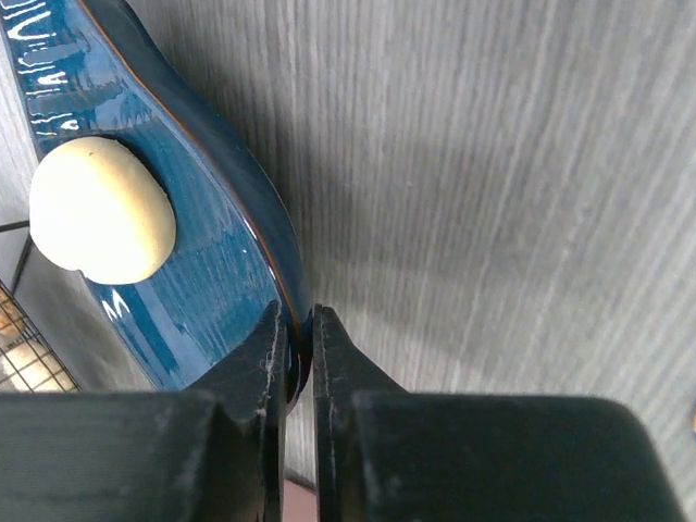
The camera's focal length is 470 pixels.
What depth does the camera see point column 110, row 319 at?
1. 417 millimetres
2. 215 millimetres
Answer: 2. 215 millimetres
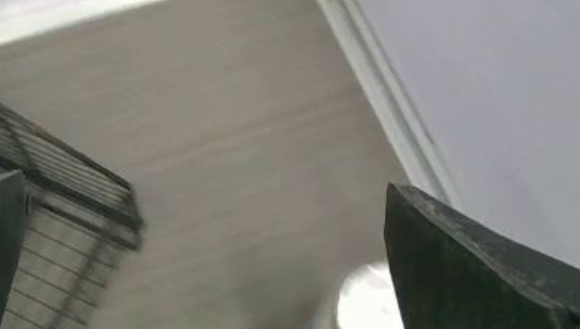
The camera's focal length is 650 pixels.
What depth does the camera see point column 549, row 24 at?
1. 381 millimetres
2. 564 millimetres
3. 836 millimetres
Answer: 1. 381 millimetres
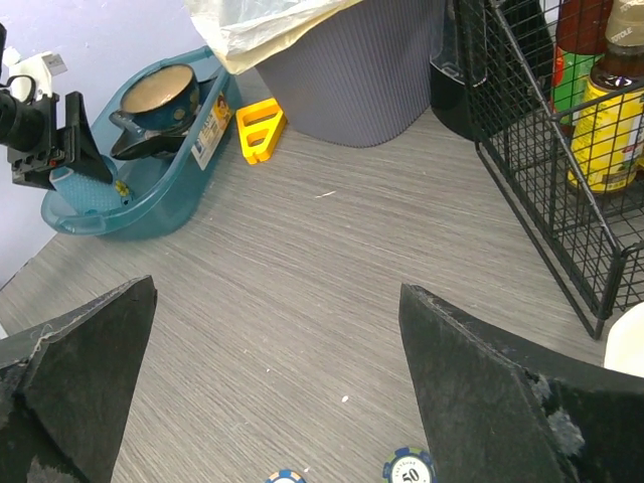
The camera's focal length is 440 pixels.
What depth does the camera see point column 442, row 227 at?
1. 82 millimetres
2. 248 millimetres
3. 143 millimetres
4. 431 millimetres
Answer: 4. 431 millimetres
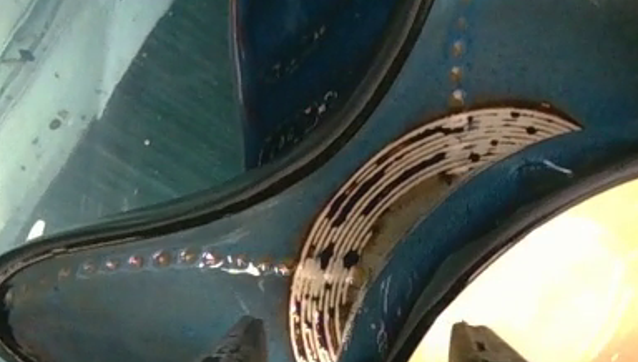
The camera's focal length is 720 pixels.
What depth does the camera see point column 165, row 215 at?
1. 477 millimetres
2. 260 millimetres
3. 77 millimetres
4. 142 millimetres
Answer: 4. 142 millimetres
